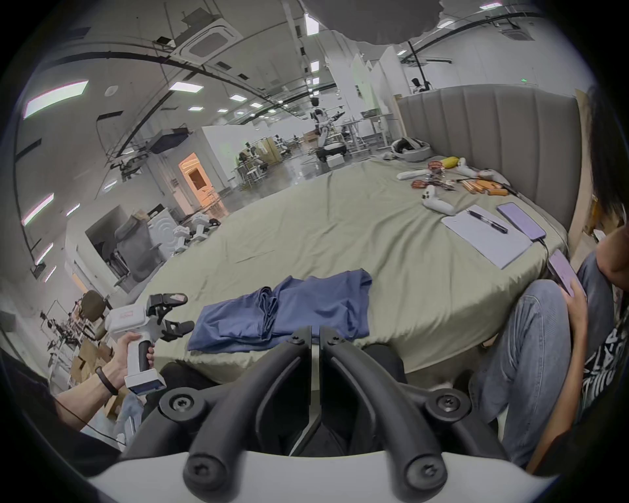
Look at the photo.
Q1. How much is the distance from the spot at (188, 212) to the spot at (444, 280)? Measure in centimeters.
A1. Approx. 847.1 cm.

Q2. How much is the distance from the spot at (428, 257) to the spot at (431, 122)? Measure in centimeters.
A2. Approx. 80.0 cm.

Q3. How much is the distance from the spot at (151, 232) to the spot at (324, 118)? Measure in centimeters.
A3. Approx. 394.7 cm.

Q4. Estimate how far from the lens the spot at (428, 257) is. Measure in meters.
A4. Approx. 0.344 m.

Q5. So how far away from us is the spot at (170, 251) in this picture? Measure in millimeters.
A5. Approx. 2323 mm.

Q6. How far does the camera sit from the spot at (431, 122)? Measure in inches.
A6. Approx. 25.7 in.

